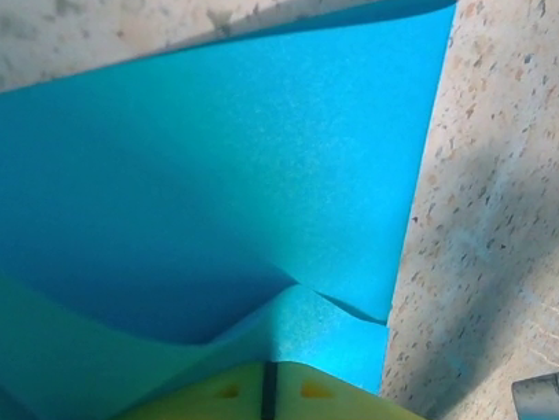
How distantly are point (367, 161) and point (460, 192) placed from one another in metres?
0.047

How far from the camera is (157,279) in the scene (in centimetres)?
6.6

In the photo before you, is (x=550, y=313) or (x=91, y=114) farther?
(x=550, y=313)

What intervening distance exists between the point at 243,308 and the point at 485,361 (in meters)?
0.157

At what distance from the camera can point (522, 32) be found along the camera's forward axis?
0.353ft

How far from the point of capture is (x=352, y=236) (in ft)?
0.296

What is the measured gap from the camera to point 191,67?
55 millimetres

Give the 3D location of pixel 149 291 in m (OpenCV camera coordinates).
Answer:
(-0.016, 0.010, 0.066)

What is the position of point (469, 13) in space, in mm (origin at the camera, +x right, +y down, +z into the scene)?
(32, -33, 91)

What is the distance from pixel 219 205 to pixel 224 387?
0.097 ft

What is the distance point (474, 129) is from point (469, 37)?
0.078 ft

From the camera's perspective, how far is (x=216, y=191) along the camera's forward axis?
0.214 feet

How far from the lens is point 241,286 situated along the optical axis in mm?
77

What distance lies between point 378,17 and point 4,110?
0.156 feet

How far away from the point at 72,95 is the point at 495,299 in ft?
0.536

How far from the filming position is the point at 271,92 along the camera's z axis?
0.063 m

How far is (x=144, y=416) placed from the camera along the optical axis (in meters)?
0.070

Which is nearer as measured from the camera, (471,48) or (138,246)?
(138,246)

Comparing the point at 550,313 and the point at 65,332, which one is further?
the point at 550,313

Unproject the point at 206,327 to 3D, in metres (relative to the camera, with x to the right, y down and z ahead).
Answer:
(-0.011, 0.017, 0.077)

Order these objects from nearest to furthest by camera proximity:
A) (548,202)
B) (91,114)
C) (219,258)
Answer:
(91,114) < (219,258) < (548,202)

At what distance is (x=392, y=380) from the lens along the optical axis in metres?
0.144

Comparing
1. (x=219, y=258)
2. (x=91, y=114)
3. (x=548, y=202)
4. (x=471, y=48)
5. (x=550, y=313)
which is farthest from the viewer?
(x=550, y=313)
